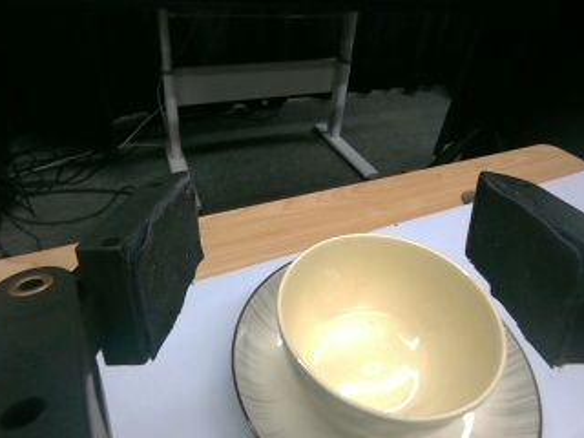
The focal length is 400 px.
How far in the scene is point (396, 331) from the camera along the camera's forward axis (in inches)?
10.66

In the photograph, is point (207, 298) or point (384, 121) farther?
point (384, 121)

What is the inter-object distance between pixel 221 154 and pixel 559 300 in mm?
1728

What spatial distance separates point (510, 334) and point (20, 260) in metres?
0.39

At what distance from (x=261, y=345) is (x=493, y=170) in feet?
1.40

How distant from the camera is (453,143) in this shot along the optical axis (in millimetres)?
1449

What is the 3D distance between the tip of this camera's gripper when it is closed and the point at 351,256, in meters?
0.15

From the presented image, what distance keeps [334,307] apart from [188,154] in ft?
5.12

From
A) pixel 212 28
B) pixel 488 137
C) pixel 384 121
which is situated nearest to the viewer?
pixel 488 137

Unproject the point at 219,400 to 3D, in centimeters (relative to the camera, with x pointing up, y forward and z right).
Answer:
(-11.0, 24.0, -4.3)

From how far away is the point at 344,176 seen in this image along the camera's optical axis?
167.7 cm

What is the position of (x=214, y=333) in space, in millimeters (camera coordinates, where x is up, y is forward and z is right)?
(-79, 277, -54)

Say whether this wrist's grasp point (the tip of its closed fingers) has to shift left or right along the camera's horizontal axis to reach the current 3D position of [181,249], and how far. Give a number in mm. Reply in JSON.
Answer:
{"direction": "left", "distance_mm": 35}

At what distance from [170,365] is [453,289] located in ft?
0.60

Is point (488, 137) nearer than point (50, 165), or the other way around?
point (488, 137)

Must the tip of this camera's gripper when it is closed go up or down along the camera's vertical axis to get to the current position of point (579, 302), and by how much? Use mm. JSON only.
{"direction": "down", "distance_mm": 20}

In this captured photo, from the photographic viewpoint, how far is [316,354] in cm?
26.2

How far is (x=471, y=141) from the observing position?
1.39 meters

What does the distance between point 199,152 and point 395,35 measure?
132.1 cm

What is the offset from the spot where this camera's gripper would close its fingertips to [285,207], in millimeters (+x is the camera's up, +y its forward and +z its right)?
(8, 324, -15)

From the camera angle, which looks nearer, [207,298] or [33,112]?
[207,298]

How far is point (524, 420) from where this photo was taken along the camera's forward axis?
21.4cm

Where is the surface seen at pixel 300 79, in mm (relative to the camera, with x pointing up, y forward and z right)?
(600, 1702, 36)

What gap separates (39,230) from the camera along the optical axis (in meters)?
1.28

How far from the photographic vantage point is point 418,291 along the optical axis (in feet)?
0.84

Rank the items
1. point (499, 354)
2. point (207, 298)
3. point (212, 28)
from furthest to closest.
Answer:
point (212, 28) → point (207, 298) → point (499, 354)

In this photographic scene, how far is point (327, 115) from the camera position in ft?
7.12
